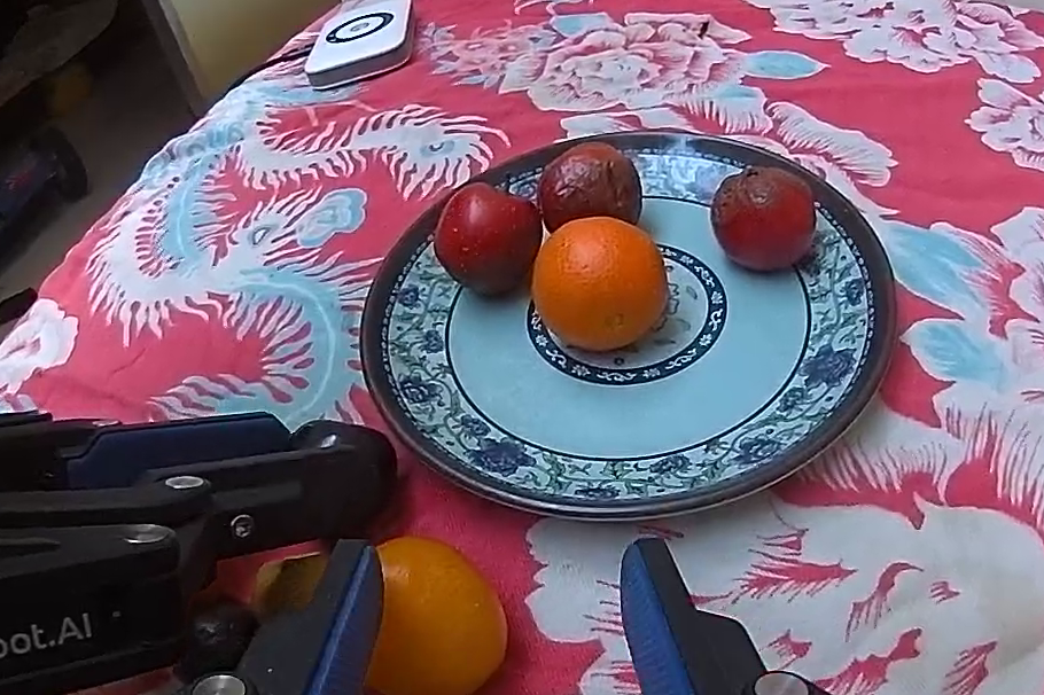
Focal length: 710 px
Sweeping the orange located at x=595, y=286 farther from the dark fruit located at x=762, y=208: fingers go on which side of the orange located at x=595, y=286, left or right, in the camera view?
Answer:
Right.
Which way does the dark fruit located at x=762, y=208 travel if it's shoved inward, toward the photo's middle, right or left?
Answer:
Left.
